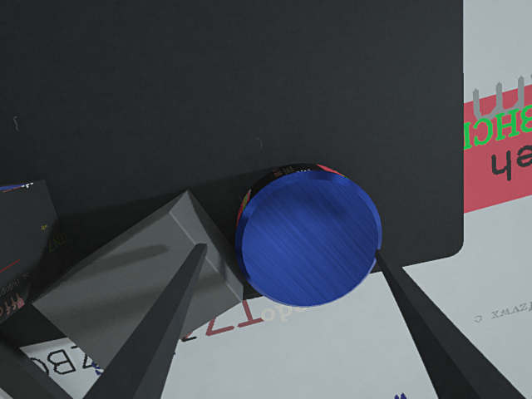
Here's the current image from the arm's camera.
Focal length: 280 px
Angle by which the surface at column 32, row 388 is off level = 0 deg
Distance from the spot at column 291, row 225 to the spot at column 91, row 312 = 4.5 inches
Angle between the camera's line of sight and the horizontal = 74 deg
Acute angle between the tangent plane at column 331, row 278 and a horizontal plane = 0 deg
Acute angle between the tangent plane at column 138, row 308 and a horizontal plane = 0 deg
